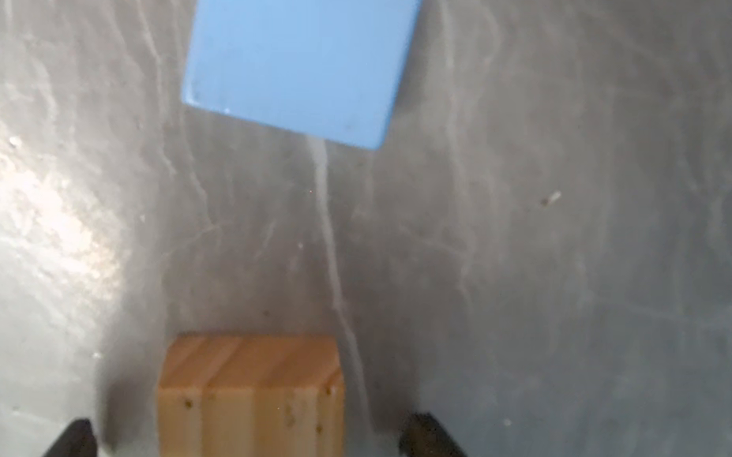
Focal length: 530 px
[INFO] pixel column 55, row 372 camera distance: 9 cm
[INFO] pixel column 122, row 357 camera distance: 9 cm
[INFO] pixel column 341, row 165 camera distance: 9 cm
[INFO] pixel column 50, row 439 camera distance: 10 cm
[INFO] pixel column 565, row 27 camera distance: 9 cm
